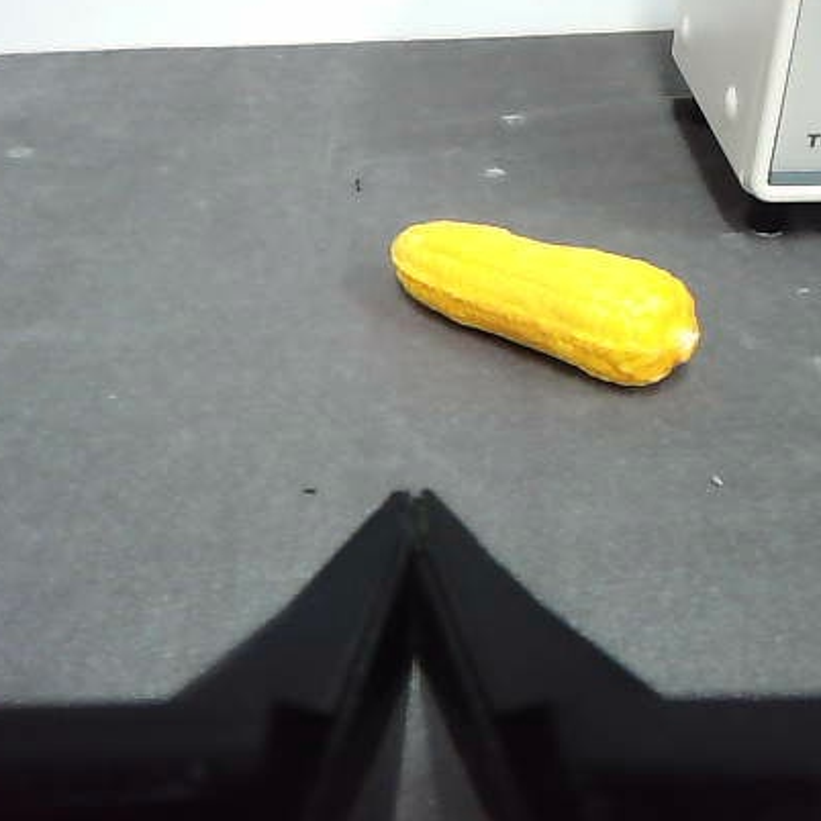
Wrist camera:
Sideways, where's the yellow vegetable compared to the fingertips? I need it in cm. Reply in plain English. My estimate is 7.0 cm right.
Depth of the yellow vegetable from the viewer? I need it in cm. Reply in plain English. Its depth is about 32.8 cm.
